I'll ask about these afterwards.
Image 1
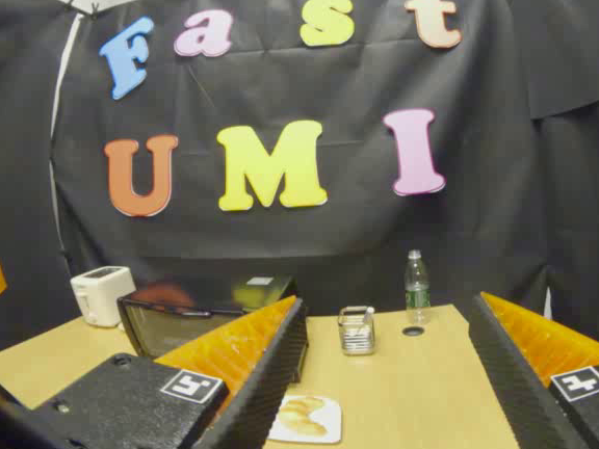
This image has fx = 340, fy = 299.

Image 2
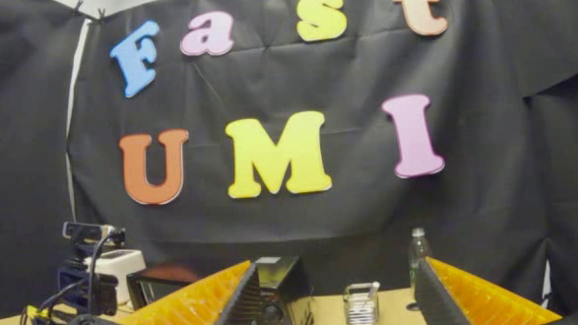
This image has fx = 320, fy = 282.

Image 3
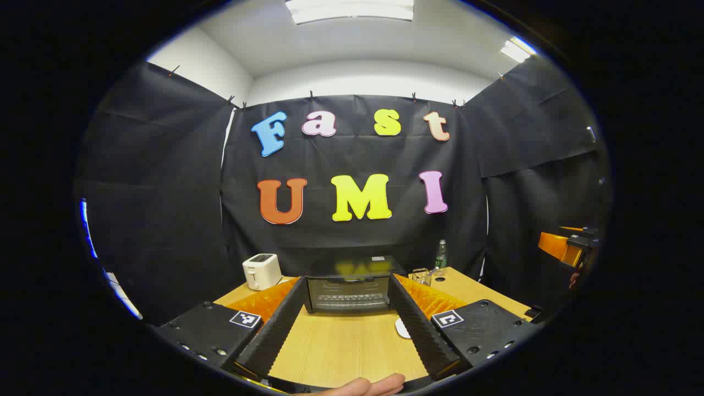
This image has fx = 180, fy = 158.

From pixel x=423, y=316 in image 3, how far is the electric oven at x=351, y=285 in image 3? 0.414 m
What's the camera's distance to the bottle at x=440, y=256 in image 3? 0.674 m
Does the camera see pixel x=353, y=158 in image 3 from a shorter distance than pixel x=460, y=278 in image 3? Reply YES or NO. NO
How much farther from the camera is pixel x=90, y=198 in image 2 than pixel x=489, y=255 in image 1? 0.270 m
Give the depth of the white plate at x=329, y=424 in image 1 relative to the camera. 0.450 m
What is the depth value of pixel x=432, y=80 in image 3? 1.127 m
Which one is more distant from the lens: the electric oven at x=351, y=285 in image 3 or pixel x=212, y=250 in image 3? Pixel x=212, y=250 in image 3
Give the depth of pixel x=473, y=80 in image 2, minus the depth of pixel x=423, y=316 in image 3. 0.880 m
